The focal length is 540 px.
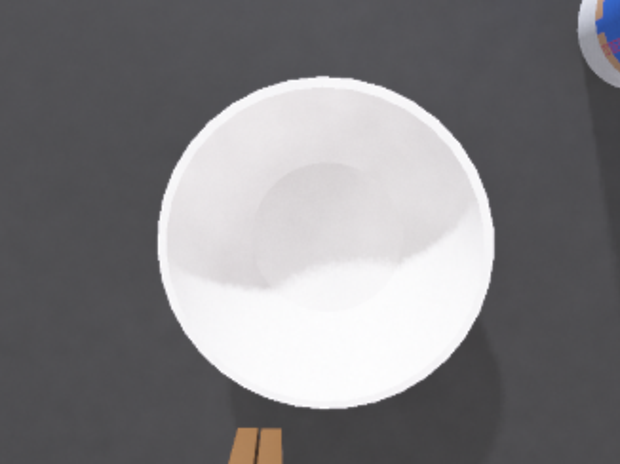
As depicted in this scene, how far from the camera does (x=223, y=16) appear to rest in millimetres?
212

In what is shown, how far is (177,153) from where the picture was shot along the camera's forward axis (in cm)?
22.1

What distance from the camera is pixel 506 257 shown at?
0.216 meters

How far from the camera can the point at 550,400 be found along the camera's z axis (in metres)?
0.223

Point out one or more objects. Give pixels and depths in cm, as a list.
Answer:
- bowl (326,242): 21.7 cm

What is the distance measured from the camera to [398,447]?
9.15 inches

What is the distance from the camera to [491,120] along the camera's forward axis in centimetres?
20.9

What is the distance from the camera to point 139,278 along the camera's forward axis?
0.755 ft
